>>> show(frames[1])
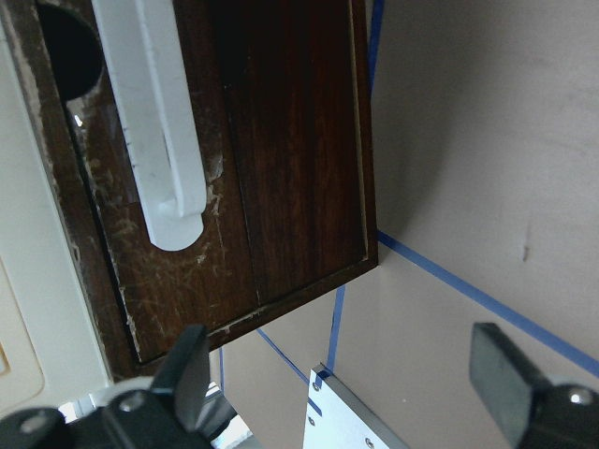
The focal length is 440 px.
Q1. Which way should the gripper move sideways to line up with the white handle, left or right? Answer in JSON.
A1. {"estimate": "left"}

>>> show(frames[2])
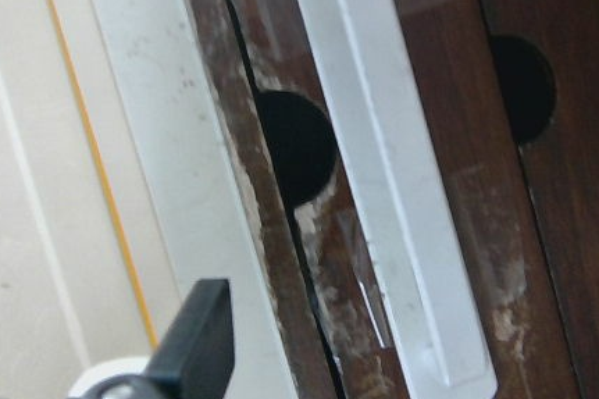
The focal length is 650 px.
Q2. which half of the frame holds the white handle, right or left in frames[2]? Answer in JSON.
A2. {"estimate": "right"}

